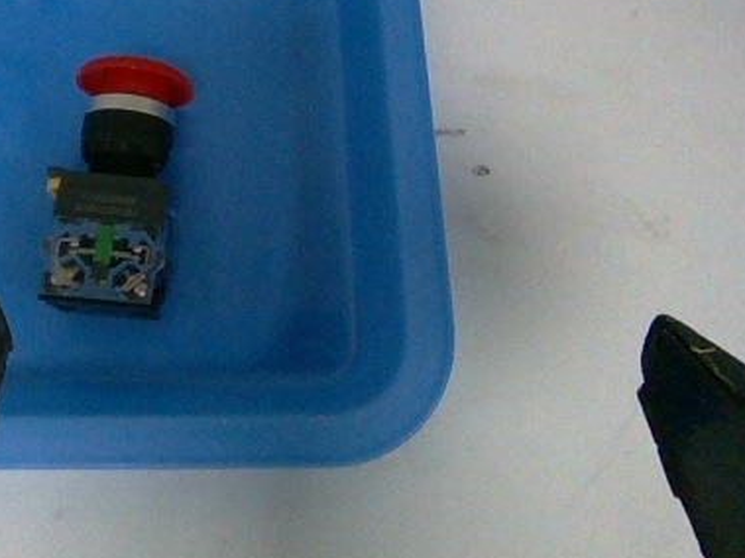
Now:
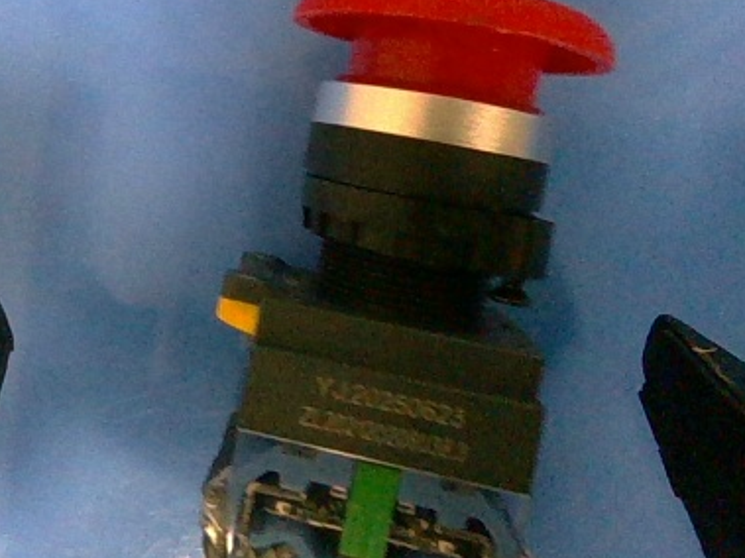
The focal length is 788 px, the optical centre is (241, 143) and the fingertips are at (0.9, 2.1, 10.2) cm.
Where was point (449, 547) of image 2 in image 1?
[134, 252]
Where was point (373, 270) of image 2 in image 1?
[106, 161]
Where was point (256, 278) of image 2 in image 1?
[59, 170]
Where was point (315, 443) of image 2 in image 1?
[82, 217]
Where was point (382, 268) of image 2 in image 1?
[109, 160]
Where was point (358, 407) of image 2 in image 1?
[97, 201]
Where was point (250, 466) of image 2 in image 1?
[59, 232]
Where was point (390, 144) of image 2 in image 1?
[109, 112]
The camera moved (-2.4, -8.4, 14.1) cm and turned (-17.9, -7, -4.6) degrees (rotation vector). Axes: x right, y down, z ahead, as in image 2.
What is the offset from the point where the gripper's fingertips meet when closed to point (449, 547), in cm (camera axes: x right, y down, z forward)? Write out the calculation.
In image 1: (134, 252)
Lens distortion: small
Corrected for the turn = (134, 252) rotated by (17.9, 7, 4.6) degrees = (233, -1)
Disparity in y = -1 − 547 = -548 px
Pixels from centre = -1 − 143 = -144 px
Depth = (focal length × move down − pixels from centre × move ahead) / disparity = (788 × (-8.4) − (-144) × 14.1) / (-548) = (-6619.2 − (-2030.4)) / (-548) = -4588.8 / (-548) = 8.4 cm
Right of the camera = (x − centre x) × depth / focal length = (449 − 241) × 8.4 / 788 = 2.2 cm
Down from the camera = (y − centre y) × depth / focal length = (547 − 143) × 8.4 / 788 = 4.3 cm
From the fingertips = (right, down, depth) − fingertips = (2.2, 4.3, 8.4) − (0.9, 2.1, 10.2) = (1.3, 2.2, -1.8) cm
Between the fingers? maybe
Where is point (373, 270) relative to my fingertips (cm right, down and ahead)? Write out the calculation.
In image 1: (106, 161)
Lens distortion: small
Corrected for the turn = (106, 161) rotated by (17.9, 7, 4.6) degrees = (210, -98)
Disparity in y = -98 − 270 = -368 px
Pixels from centre = -98 − 143 = -241 px
Depth = (focal length × move down − pixels from centre × move ahead) / disparity = (788 × (-8.4) − (-241) × 14.1) / (-368) = (-6619.2 − (-3398.1)) / (-368) = -3221.1 / (-368) = 8.8 cm
Right of the camera = (x − centre x) × depth / focal length = (373 − 241) × 8.8 / 788 = 1.5 cm
Down from the camera = (y − centre y) × depth / focal length = (270 − 143) × 8.8 / 788 = 1.4 cm
From the fingertips = (right, down, depth) − fingertips = (1.5, 1.4, 8.8) − (0.9, 2.1, 10.2) = (0.6, -0.7, -1.4) cm
Between the fingers? maybe
